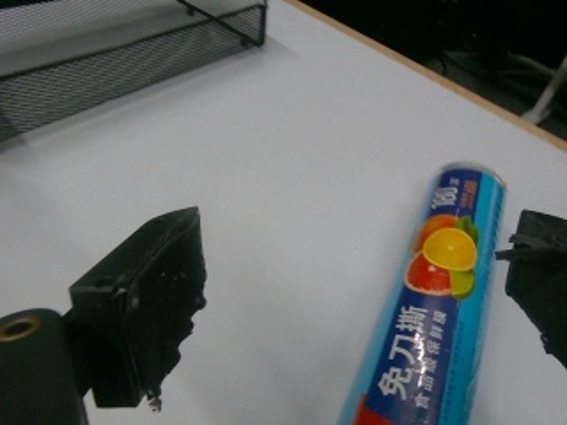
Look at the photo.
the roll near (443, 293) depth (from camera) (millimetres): 204
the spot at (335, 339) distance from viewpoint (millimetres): 245
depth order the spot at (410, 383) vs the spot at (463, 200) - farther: spot at (463, 200)
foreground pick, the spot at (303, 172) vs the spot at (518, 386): spot at (518, 386)
